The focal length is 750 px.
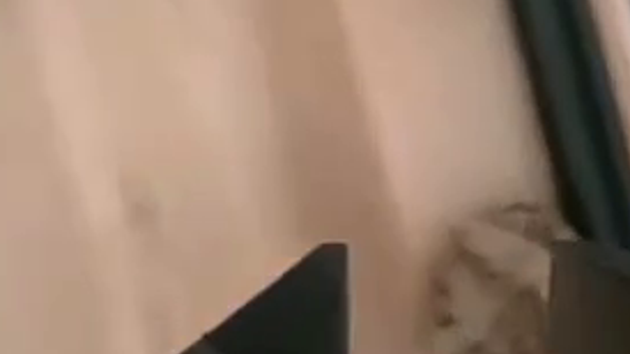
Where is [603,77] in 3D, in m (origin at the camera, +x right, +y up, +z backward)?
(0.090, 0.031, -0.224)

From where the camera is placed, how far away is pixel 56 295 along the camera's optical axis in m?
0.217

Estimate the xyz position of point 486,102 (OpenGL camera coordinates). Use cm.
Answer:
(5.3, 2.3, -22.7)

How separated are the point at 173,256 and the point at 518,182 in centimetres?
10.6

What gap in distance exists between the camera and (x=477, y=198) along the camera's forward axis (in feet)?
0.743

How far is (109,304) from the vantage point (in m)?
0.218

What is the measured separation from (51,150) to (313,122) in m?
0.075

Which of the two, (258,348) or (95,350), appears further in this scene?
(95,350)

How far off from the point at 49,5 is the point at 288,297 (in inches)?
6.36

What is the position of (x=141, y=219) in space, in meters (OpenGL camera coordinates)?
(-0.049, -0.012, -0.219)

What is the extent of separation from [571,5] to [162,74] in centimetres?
12.6

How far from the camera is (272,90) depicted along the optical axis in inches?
8.74

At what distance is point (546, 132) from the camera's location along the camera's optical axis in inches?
8.98

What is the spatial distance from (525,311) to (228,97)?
10.6cm

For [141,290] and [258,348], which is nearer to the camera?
[258,348]

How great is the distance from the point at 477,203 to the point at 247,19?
0.292ft

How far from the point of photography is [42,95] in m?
0.217

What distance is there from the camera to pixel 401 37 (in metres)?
0.225

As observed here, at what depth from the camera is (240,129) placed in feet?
0.726

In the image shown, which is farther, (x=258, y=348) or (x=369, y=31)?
(x=369, y=31)

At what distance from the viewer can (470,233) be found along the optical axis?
0.729ft
